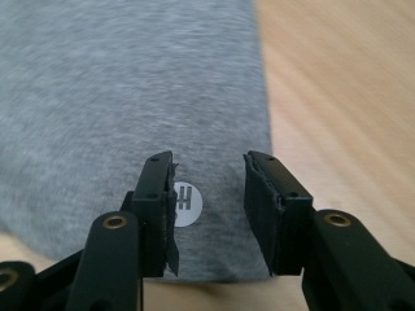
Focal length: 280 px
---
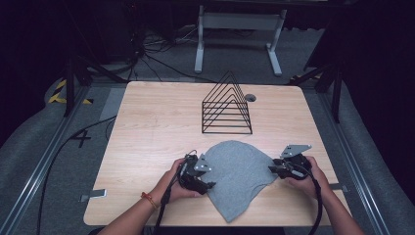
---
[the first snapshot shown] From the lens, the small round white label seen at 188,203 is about 11.9 cm away.
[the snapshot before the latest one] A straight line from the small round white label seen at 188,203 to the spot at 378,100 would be 10.3 cm long.
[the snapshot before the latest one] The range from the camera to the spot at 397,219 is 12.0 cm.
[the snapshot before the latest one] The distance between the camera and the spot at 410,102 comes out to 14.3 cm.
